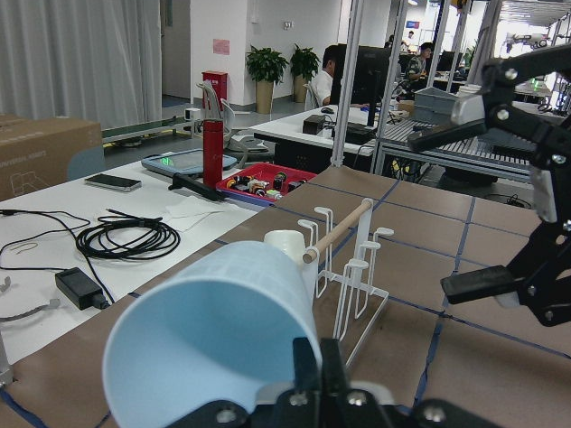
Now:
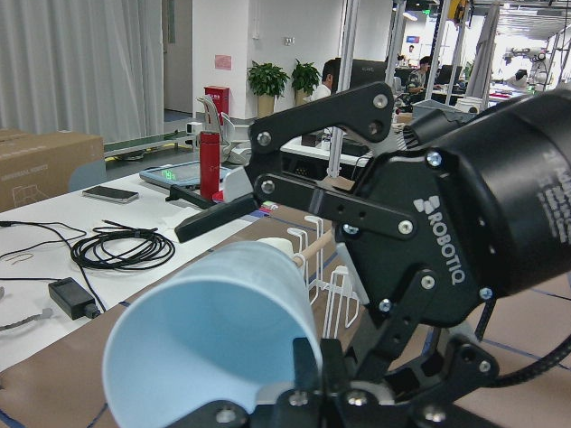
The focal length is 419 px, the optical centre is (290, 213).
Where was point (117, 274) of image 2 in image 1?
[124, 264]
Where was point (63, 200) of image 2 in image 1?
[65, 188]
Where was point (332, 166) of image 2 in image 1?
[335, 155]
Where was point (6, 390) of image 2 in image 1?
[20, 382]
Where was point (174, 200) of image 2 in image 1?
[177, 189]
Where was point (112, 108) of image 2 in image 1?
[109, 94]
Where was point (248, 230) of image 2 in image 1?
[254, 220]
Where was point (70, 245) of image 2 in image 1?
[75, 234]
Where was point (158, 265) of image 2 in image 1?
[164, 254]
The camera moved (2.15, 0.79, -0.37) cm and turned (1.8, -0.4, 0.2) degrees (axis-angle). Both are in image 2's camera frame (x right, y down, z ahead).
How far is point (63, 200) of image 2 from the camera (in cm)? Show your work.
Match in image 1: (65, 188)
Lens distortion: small
With the camera's turn undone = (65, 188) rotated by (-1.8, 0.4, -0.2) degrees = (69, 202)
Parallax in x = 69 − 63 = 6 px, too small to triangulate
Estimated depth ≈ 129.6 cm
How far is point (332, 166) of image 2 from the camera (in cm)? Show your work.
Match in image 1: (335, 155)
Lens distortion: small
With the camera's turn undone = (335, 155) rotated by (-1.8, 0.4, -0.2) degrees = (338, 168)
Parallax in x = 338 − 332 = 6 px, too small to triangulate
Estimated depth ≈ 145.4 cm
